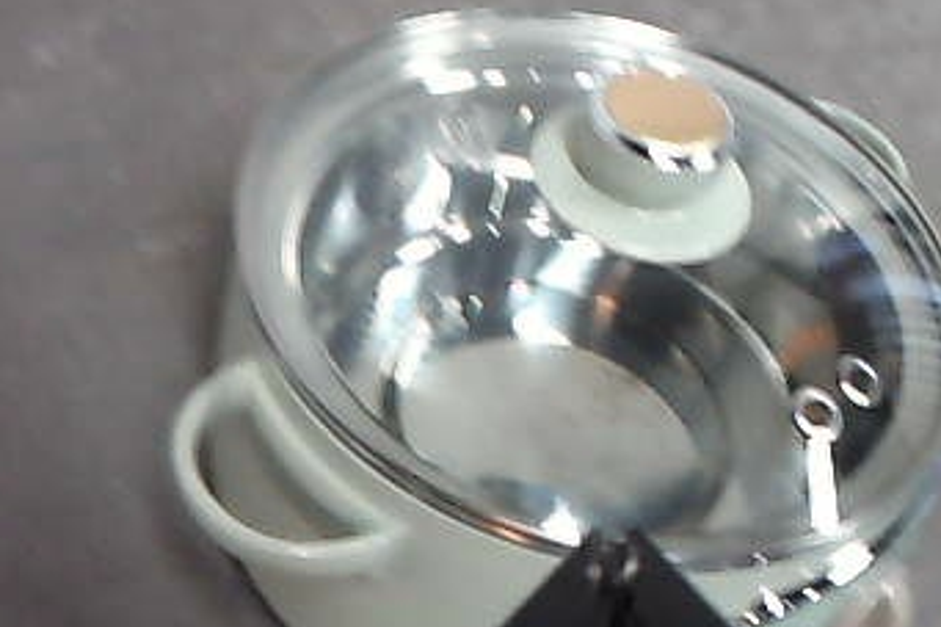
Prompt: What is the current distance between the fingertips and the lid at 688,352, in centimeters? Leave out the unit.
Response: 38.8

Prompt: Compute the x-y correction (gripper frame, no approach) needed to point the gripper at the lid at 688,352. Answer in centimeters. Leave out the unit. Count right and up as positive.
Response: [3.1, -12.3]

